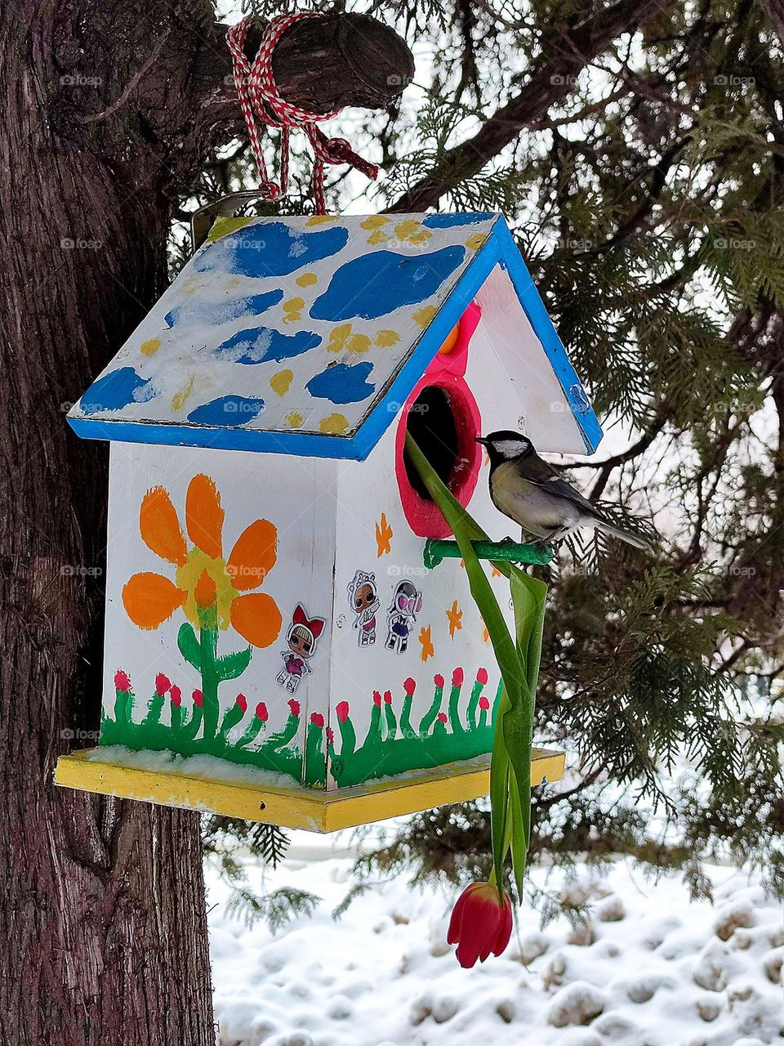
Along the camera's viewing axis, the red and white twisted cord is 44 inches out.
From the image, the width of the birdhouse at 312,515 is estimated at 11 inches.
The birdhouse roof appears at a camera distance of 41 inches.
